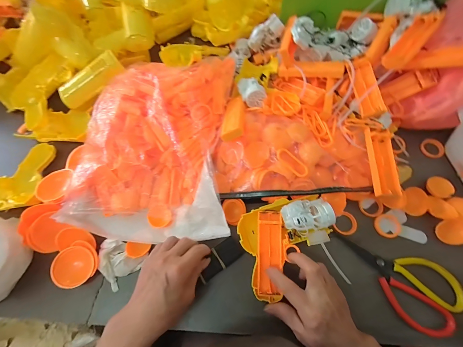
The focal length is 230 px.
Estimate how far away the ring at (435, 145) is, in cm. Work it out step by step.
Endpoints: (419, 148), (444, 148)
Physical span ≈ 4.3 cm
Apparent span = 444 - 419 = 25 px
Distance = focal length · physical span / apparent span = 230 · 4.3 / 25 = 39.6 cm
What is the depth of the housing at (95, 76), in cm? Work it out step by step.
Endpoints: (64, 104), (118, 60)
Physical span ≈ 13.1 cm
Apparent span = √((118 - 64)² + (104 - 60)²) = 70 px
Distance = focal length · physical span / apparent span = 230 · 13.1 / 70 = 43.0 cm
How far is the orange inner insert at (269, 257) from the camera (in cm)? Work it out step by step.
Endpoints: (270, 212), (273, 293)
Physical span ≈ 11.5 cm
Apparent span = √((273 - 270)² + (293 - 212)²) = 81 px
Distance = focal length · physical span / apparent span = 230 · 11.5 / 81 = 32.7 cm
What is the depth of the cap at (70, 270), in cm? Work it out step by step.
Endpoints: (50, 267), (97, 267)
Physical span ≈ 6.6 cm
Apparent span = 97 - 50 = 47 px
Distance = focal length · physical span / apparent span = 230 · 6.6 / 47 = 32.3 cm
